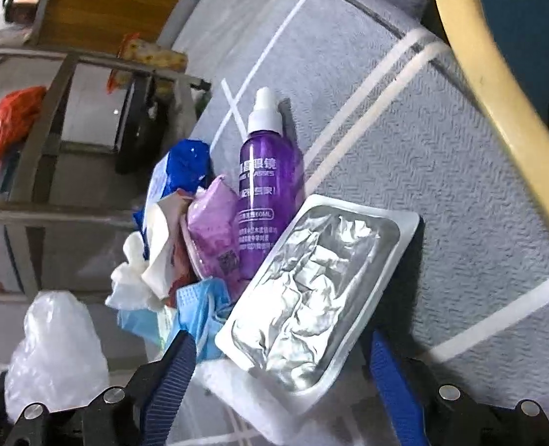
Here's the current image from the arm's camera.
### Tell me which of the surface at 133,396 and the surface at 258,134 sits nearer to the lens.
the surface at 133,396

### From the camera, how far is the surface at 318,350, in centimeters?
10.8 centimetres

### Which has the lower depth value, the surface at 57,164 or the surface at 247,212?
the surface at 247,212

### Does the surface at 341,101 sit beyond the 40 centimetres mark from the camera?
no

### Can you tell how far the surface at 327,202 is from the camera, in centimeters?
15.3 centimetres

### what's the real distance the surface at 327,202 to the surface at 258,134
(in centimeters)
6.3 centimetres

